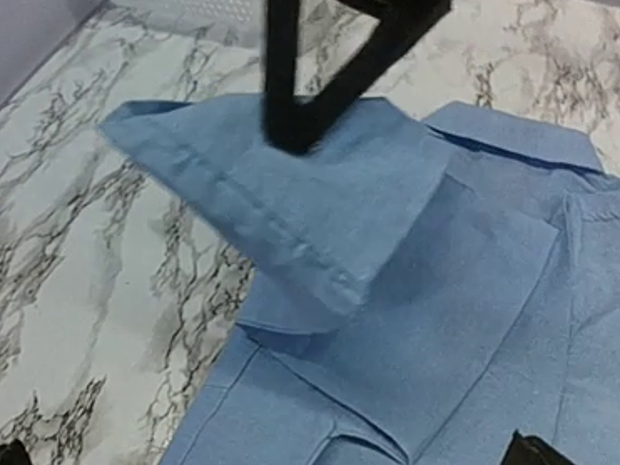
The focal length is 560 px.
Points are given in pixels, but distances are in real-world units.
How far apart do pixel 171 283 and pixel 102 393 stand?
9.7 cm

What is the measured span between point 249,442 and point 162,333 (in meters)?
0.112

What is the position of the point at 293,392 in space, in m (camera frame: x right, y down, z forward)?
(-0.009, 0.097, 0.333)

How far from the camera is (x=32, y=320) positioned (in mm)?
403

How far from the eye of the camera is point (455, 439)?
1.007 feet

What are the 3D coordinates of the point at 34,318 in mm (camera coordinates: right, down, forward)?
(-215, 71, 404)

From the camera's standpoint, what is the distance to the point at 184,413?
352mm

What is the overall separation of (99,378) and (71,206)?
0.171m

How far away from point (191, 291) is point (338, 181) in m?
0.245

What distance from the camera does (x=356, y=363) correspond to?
33.5 centimetres

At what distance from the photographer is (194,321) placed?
391 mm

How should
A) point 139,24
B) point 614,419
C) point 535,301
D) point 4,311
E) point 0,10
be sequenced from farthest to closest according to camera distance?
1. point 139,24
2. point 0,10
3. point 4,311
4. point 535,301
5. point 614,419

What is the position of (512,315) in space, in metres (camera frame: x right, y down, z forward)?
(0.129, 0.054, 0.343)

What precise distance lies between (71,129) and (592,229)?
481mm

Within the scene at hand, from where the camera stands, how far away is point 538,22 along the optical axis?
21.02 inches

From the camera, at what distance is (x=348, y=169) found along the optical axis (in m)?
0.189

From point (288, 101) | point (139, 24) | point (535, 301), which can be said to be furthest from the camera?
point (139, 24)

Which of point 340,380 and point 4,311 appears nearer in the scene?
point 340,380

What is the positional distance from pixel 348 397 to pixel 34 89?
49.7 centimetres

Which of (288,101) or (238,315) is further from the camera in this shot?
(238,315)

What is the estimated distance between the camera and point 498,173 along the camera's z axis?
16.39 inches

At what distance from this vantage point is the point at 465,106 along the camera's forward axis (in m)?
0.455

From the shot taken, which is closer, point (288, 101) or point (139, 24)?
point (288, 101)
